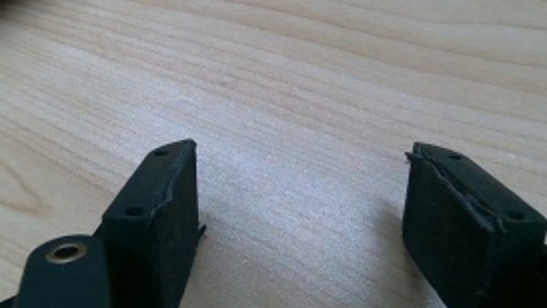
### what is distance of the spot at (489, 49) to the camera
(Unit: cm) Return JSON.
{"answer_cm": 14.0}

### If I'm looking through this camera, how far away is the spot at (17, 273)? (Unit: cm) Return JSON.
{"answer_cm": 10.0}

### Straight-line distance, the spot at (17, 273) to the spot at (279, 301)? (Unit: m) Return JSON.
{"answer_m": 0.062}

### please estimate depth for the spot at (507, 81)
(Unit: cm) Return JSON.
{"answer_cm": 13.3}

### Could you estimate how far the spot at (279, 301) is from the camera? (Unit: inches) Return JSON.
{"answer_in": 3.9}

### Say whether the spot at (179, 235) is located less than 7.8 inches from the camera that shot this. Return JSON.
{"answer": true}

